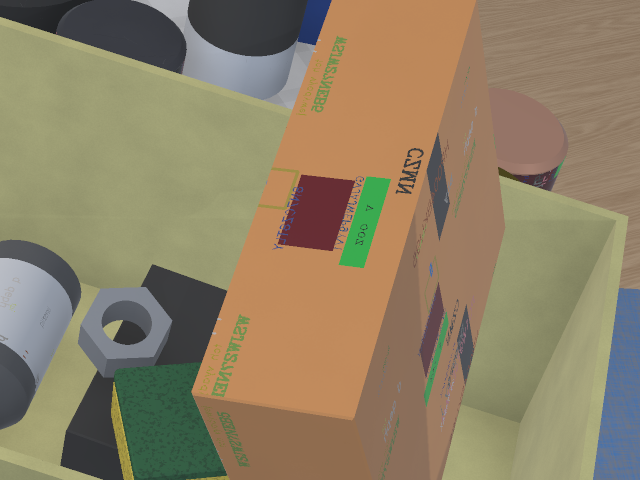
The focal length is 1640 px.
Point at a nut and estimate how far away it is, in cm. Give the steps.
Position in the image: (130, 310)
Endpoints: (97, 295), (150, 365)
Size in the image = sqrt((150 - 97)^2 + (365 - 295)^2) = 88 px
Actual size ≈ 4.3 cm
Depth = focal length * actual size / size in the image = 1640 * 4.3 / 88 = 80.1 cm
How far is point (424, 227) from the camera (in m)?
0.637
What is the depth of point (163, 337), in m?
0.790
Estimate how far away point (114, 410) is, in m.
0.767
